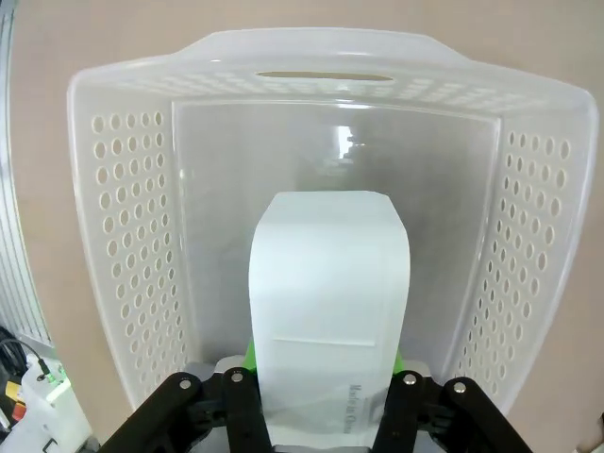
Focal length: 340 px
- The surface at (97, 42) and the surface at (280, 12): distance? Report lengths in inches. Roughly is fine. Say it as you would aloud.
- Five inches
- How far is the surface at (586, 297) from me, looking through this camera? Report lengths in inches. Roughly is fine. Say it as you would aloud.
- Six inches
- Estimate the camera's range to the surface at (49, 56). Report lengths in inches. Roughly is fine. Say it as you would aloud.
- Eight inches
- Depth difference? the surface at (77, 345) vs. the surface at (280, 12). Report lengths in inches. Roughly is fine. Say it as you would aloud.
- Six inches
- Report the depth value at the surface at (178, 327). Report lengths in inches. Roughly is fine. Say it as you would aloud.
- Eight inches
- How far from the camera would you say the surface at (97, 42) is? Report lengths in inches. Roughly is fine. Say it as you would aloud.
- Seven inches
